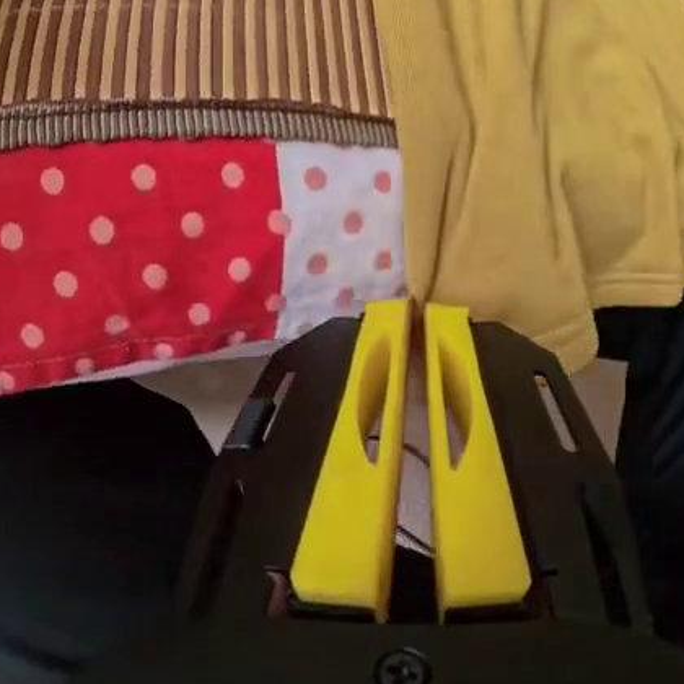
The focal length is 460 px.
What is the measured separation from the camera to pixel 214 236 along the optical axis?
178 millimetres

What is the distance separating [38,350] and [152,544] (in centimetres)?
9.4

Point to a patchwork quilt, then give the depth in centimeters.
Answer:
(92, 251), 16.0 centimeters

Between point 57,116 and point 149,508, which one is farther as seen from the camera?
point 149,508

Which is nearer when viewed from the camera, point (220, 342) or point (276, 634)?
point (276, 634)

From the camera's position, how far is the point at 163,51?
0.512 ft

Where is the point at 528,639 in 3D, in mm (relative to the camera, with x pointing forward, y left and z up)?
(48, -22, -39)

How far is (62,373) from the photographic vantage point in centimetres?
17.7

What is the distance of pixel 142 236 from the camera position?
0.545 feet

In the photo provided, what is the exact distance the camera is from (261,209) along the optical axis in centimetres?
18.1

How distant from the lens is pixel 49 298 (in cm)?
15.8

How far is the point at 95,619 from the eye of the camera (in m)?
0.155

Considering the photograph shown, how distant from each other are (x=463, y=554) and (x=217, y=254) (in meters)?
0.150

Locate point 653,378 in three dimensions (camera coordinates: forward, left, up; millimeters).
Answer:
(535, -428, -56)

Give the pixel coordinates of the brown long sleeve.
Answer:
(546, 56)

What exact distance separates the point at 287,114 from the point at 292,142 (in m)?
0.012

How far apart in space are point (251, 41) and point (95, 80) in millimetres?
66

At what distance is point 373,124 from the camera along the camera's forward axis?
0.190 m

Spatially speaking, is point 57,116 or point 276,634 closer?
point 276,634
